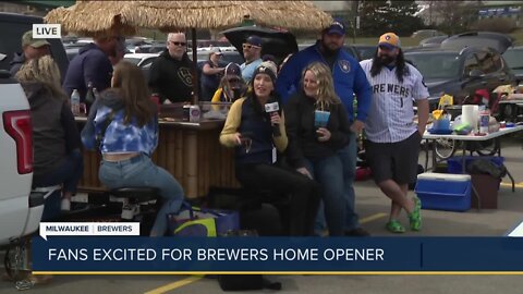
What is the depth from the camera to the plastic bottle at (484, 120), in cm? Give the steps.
Edge pixels: (485, 108), (483, 135)
Real span across the view ≈ 29.9 cm
Span in pixels = √((485 − 483)² + (135 − 108)²) = 27 px
Focal length ≈ 790 px
Depth = focal length × real span / span in pixels = 790 × 29.9 / 27 = 874.9 cm
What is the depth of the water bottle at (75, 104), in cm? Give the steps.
Edge pixels: (75, 89), (75, 115)
Real span across the view ≈ 23.8 cm
Span in pixels = 115 − 89 = 26 px
Depth = focal length × real span / span in pixels = 790 × 23.8 / 26 = 723.2 cm
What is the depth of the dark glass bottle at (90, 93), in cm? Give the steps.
Edge pixels: (92, 83), (88, 103)
Real span across the view ≈ 19.3 cm
Span in pixels = √((92 − 88)² + (103 − 83)²) = 20 px
Depth = focal length × real span / span in pixels = 790 × 19.3 / 20 = 762.4 cm
